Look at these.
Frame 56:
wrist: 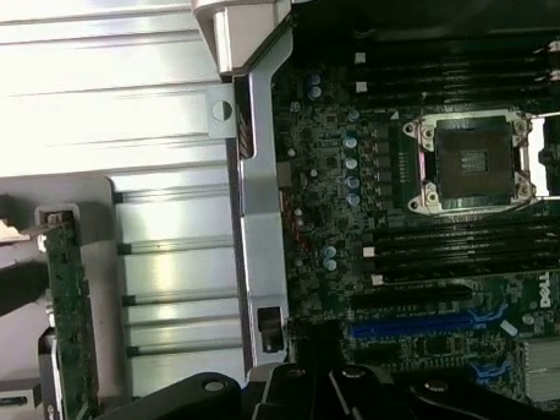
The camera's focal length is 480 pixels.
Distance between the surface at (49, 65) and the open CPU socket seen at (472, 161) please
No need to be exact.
approx 32 cm
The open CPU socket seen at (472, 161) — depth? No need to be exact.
Roughly 35 cm from the viewpoint.
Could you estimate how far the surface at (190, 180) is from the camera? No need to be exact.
37 cm or so.
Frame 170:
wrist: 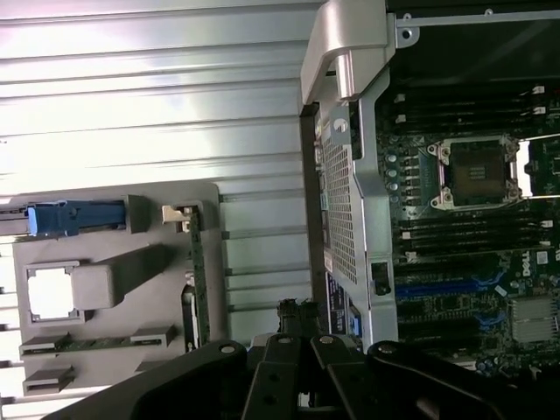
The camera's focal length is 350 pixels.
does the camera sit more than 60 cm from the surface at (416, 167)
nope
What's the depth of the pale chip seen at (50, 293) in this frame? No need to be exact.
34 cm, roughly.
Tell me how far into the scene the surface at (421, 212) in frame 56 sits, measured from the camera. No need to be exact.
Depth: 35 cm.
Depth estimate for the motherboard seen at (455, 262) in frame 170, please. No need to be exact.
Around 36 cm.
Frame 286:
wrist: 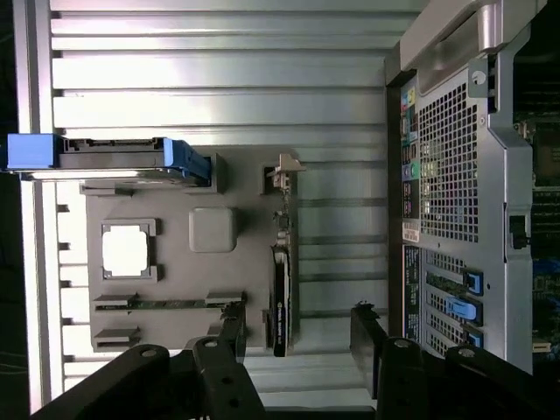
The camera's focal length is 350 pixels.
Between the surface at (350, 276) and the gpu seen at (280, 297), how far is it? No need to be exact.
~11 cm
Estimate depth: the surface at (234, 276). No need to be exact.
It's 36 cm away.
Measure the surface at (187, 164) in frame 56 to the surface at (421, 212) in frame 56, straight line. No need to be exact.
I'd say 18 cm.
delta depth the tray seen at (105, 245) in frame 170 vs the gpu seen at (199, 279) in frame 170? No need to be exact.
6 cm.
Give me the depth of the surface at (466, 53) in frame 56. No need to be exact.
35 cm from the camera.
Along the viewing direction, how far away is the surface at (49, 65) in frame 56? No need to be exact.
I'd estimate 36 cm.
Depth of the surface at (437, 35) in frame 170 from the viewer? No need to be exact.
The depth is 22 cm.
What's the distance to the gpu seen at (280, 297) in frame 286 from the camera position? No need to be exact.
Around 29 cm.
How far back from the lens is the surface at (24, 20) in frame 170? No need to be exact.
It's roughly 36 cm from the lens.
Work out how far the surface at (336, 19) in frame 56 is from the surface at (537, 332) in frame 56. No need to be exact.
The distance is about 27 cm.
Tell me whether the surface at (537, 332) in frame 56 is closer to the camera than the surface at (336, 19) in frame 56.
nope
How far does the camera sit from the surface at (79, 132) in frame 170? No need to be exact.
Close to 36 cm.
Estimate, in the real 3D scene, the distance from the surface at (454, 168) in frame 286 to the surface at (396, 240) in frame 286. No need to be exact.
Close to 11 cm.
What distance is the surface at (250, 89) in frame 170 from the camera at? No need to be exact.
Roughly 36 cm.
